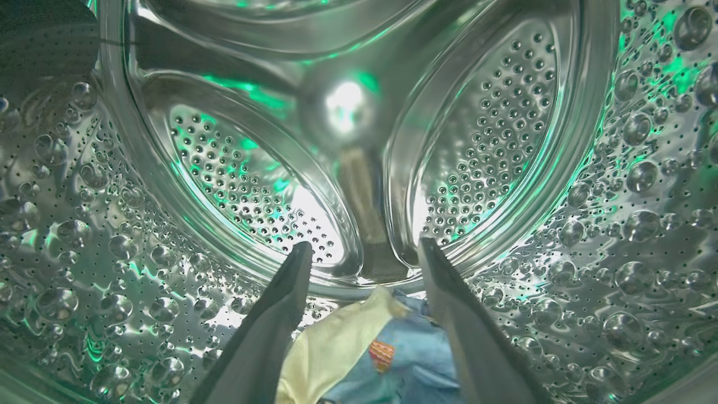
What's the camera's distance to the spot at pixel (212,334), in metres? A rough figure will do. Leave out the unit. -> 0.30
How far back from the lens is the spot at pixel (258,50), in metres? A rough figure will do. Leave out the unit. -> 0.28
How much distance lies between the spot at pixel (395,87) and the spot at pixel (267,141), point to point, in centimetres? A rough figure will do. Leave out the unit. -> 16
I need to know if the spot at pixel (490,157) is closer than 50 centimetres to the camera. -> Yep
